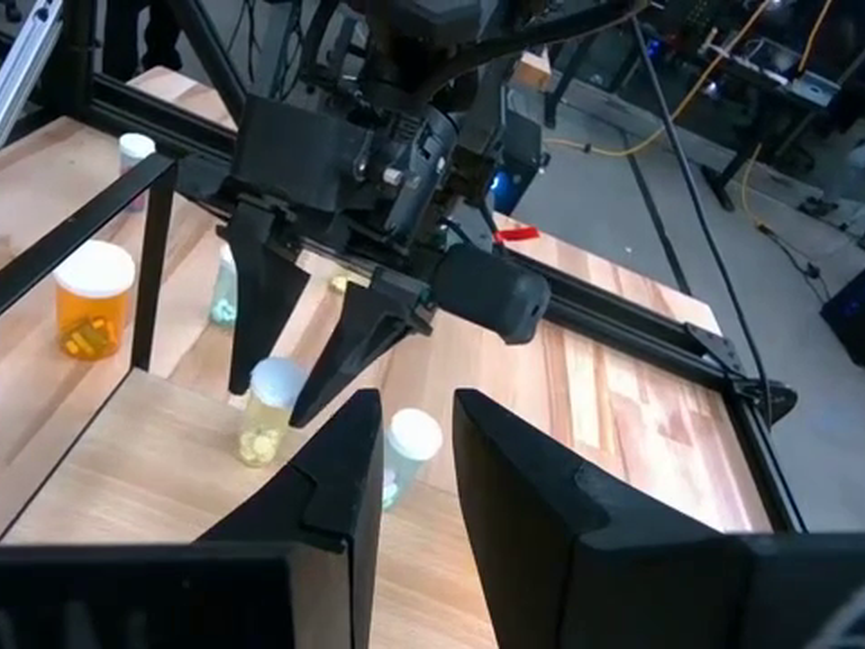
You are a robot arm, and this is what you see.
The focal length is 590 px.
Q1. If this photo is mirrored horizontally, which side of the white cap located at (94, 273) will the small medicine bottle located at (278, 375) be on, right or left?
A. left
B. right
A1. A

Q2. If you cropped rows off the top of the photo one at a time, which of the small medicine bottle located at (278, 375) or the white cap located at (94, 273) would disappear first?
A. the white cap
B. the small medicine bottle
A2. A

Q3. Is it wrong to say the small medicine bottle located at (278, 375) isn't to the left of the white cap located at (94, 273)?
A. no
B. yes
A3. A

Q4. In OpenGL-style texture coordinates with v = 0 at the bottom of the image, which has the greater v, the white cap located at (94, 273) or the small medicine bottle located at (278, 375)?
A. the white cap
B. the small medicine bottle
A4. A

